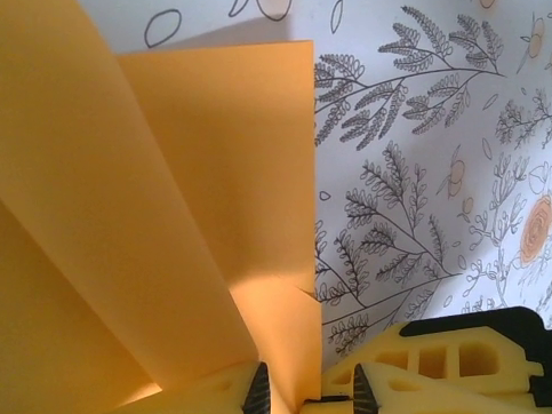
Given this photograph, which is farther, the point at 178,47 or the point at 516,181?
the point at 516,181

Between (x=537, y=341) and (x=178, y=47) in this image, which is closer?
(x=178, y=47)

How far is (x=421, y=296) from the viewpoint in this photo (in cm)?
16.6

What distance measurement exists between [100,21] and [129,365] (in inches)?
2.40

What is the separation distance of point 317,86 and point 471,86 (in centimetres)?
7.4

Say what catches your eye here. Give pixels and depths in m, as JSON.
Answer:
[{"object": "paper plane", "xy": [82, 230], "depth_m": 0.068}, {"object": "table", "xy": [448, 116], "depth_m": 0.146}]

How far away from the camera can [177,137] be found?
0.275 ft

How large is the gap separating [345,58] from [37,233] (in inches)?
3.06

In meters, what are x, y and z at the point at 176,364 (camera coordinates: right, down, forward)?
(-0.018, 0.028, 0.081)

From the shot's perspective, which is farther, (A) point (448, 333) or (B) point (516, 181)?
(B) point (516, 181)

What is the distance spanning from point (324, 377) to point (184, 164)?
8.0 centimetres

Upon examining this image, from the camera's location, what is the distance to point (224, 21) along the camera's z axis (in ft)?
0.28

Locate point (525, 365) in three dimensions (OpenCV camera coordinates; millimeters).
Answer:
(63, 40, 107)

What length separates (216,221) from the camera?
9.5 centimetres

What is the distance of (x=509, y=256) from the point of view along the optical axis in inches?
8.50

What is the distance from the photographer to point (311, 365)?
0.12 metres

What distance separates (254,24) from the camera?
0.297 feet

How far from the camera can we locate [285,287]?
11.3 centimetres
